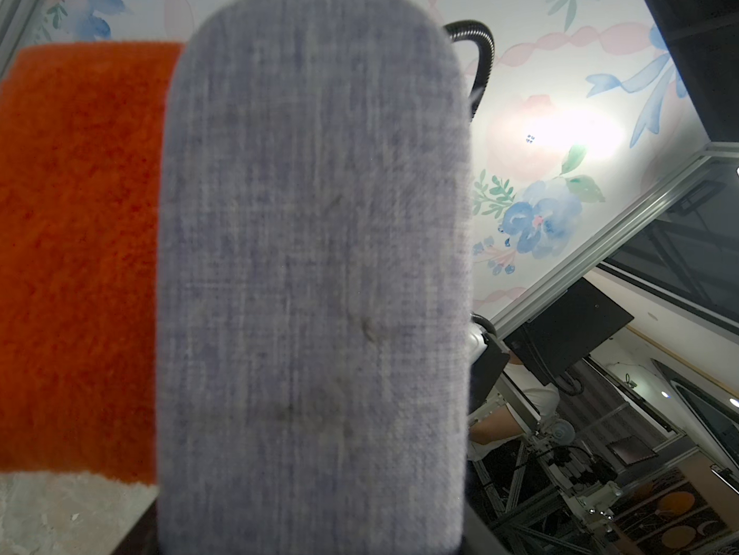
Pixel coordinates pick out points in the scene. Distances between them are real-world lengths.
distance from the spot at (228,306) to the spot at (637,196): 854 mm
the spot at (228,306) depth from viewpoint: 59 mm
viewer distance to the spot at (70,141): 79 mm
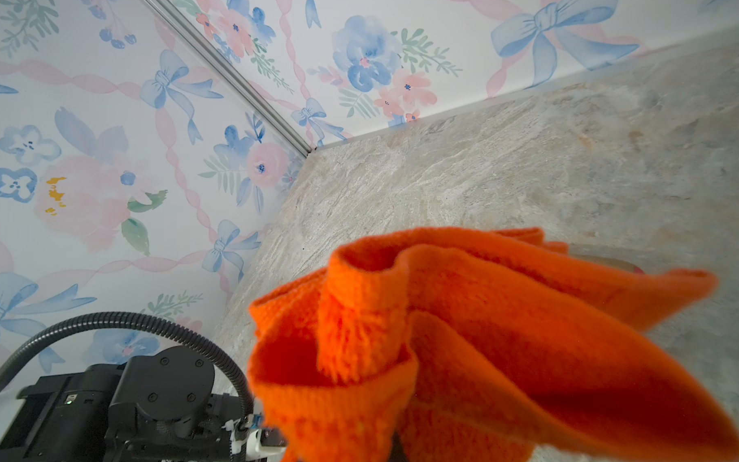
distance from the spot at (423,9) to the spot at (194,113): 601 mm
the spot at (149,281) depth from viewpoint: 632 mm
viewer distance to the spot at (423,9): 441 mm
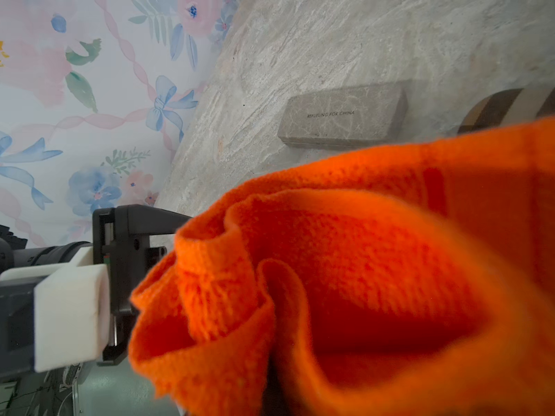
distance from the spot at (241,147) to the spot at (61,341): 436 mm
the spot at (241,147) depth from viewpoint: 477 mm
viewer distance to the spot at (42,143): 468 mm
